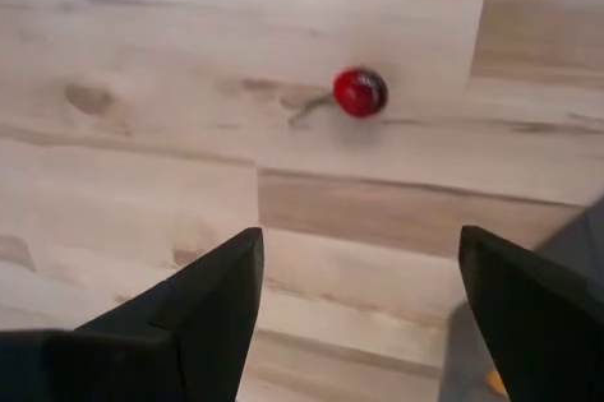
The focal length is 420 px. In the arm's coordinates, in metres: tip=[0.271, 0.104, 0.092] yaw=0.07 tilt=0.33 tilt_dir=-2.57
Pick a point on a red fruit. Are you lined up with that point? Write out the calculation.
Red fruit: pixel (360, 88)
Where the gripper would land: (412, 110)
Offset right in the image ≈ -0.021 m
Offset up in the image ≈ 0.015 m
Image right, in the arm's axes = (cos(yaw), sin(yaw)) = (cos(0.07), sin(0.07)) = (0.998, 0.070)
Image up, in the arm's axes = (-sin(yaw), cos(yaw)) = (-0.070, 0.998)
Move = offset right · image right + offset up · image up = -0.021 · (0.998, 0.070) + 0.015 · (-0.070, 0.998) = (-0.022, 0.013) m
Goal = tip + move = (0.271, 0.104) + (-0.022, 0.013) = (0.249, 0.117) m
Distance to move = √((-0.022)² + 0.013²) = 0.026 m
Lined up (within 0.02 m)? 0.026 ≥ 0.02, so no
